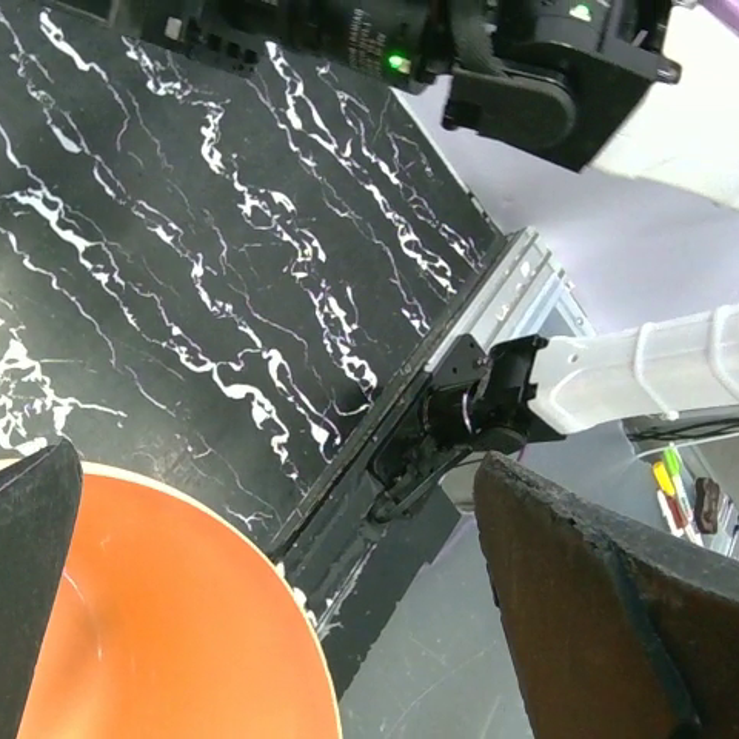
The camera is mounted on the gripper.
1. How far must I push the gripper forward so the fingertips line up with the orange container near 182,658? Tell me briefly.
2.8 centimetres from the fingertips.
2. For the orange container near 182,658, what's the left/right correction for the gripper? Tell me briefly.
Roughly 5.0 centimetres left.
